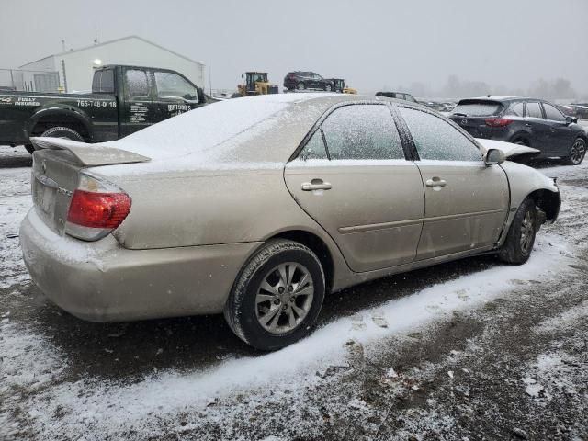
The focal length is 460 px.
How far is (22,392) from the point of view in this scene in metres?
2.29

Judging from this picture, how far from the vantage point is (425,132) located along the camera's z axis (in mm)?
3564

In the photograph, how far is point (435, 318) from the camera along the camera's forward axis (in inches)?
128

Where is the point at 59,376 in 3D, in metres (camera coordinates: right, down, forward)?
(-1.25, 0.83, 2.44)

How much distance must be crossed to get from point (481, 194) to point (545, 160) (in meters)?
9.96

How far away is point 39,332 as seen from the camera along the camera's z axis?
2.88 metres

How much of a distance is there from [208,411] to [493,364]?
65.0 inches

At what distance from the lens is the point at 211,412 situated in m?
2.22

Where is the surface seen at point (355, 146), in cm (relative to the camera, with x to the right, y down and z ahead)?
(41, -50, 308)

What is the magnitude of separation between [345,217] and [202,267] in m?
0.97

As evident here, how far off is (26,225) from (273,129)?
5.27ft

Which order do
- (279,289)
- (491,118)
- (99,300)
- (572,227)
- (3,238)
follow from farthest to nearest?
(491,118) > (572,227) > (3,238) > (279,289) > (99,300)

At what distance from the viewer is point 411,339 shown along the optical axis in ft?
9.70

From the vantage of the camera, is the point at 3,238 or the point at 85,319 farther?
the point at 3,238

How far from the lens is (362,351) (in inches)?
110

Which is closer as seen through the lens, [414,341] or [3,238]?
[414,341]

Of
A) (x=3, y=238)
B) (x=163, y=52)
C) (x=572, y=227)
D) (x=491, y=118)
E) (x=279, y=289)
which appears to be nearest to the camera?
(x=279, y=289)

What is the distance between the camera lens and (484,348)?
2857 mm

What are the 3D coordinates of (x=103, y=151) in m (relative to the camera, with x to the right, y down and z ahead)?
(-1.01, -0.37, 2.43)

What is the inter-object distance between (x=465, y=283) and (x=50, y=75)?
31.2 metres

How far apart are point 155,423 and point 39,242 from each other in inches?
45.4

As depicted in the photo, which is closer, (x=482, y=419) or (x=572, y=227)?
(x=482, y=419)

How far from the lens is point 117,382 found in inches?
95.0
